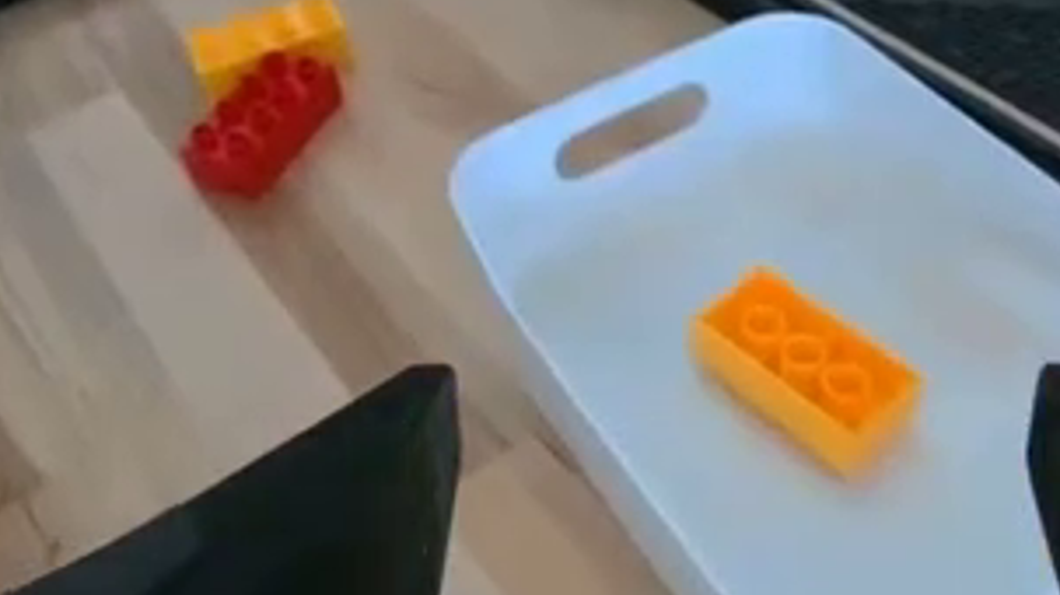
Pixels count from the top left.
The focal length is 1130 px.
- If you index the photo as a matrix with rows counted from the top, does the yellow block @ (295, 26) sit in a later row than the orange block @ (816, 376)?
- No
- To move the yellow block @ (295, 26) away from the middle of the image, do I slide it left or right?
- Left
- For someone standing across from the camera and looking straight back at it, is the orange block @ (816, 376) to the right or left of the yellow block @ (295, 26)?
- Left
